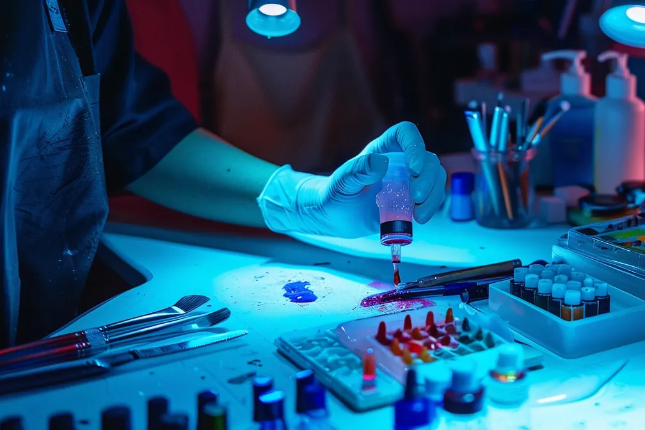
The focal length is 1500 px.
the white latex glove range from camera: 1.32 meters
